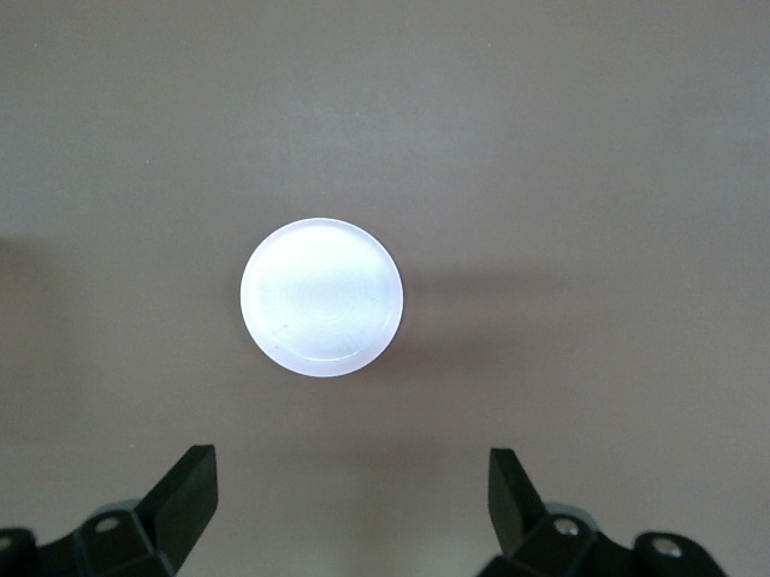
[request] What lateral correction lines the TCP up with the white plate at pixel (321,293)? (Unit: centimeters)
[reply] 6.3 cm to the left.
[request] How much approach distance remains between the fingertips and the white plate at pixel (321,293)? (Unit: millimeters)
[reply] 386 mm.
